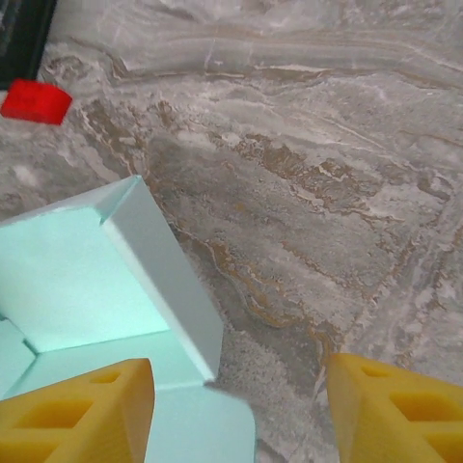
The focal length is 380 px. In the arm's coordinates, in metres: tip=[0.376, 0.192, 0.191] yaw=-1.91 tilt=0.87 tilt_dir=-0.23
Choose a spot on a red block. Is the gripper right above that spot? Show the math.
Red block: at (36, 101)
Going straight down, the gripper lands at: (273, 389)
Error right in the image ≈ -0.203 m
Error up in the image ≈ 0.247 m
Image right, in the arm's axes = (cos(yaw), sin(yaw)) = (cos(-1.91), sin(-1.91)) = (-0.333, -0.943)
Image up, in the arm's axes = (-sin(yaw), cos(yaw)) = (0.943, -0.333)
Move = error right × image right + error up × image up = -0.203 × (-0.333, -0.943) + 0.247 × (0.943, -0.333) = (0.301, 0.109) m
Target = tip + move = (0.376, 0.192) + (0.301, 0.109) = (0.677, 0.301) m
Length of the move = √(0.301² + 0.109²) = 0.320 m
Lined up (within 0.02 m)? 0.320 ≥ 0.02, so no
